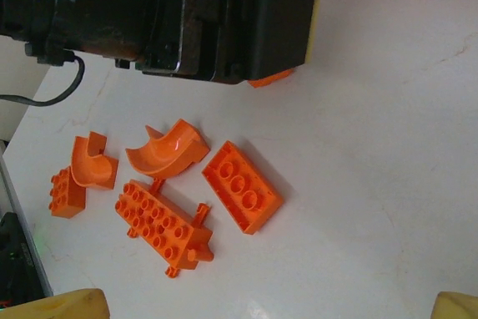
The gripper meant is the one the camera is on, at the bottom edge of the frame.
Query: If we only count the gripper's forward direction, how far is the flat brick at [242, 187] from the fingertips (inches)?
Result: 4.9
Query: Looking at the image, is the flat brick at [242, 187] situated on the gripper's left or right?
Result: left
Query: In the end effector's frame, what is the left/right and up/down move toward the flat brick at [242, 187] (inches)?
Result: left by 0.7, down by 0.9
